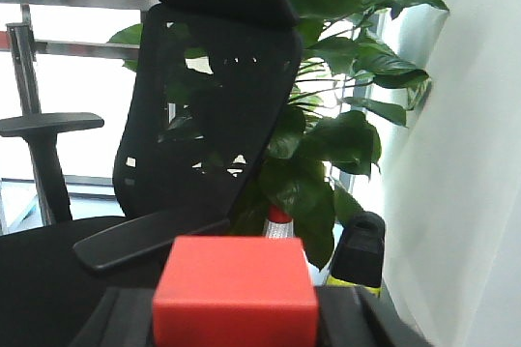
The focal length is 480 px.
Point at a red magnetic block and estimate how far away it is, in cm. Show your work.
Position in the image: (235, 335)
Endpoints: (153, 330), (317, 330)
Apparent size = 317 - 153 = 164 px
Actual size: about 3.0 cm
Distance from the camera = focal length * actual size / apparent size = 480 * 3.0 / 164 = 8.8 cm
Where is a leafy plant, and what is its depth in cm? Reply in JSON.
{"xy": [336, 137], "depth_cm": 106.9}
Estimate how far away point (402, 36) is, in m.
1.48
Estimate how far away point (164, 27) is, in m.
1.06
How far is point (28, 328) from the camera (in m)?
0.80
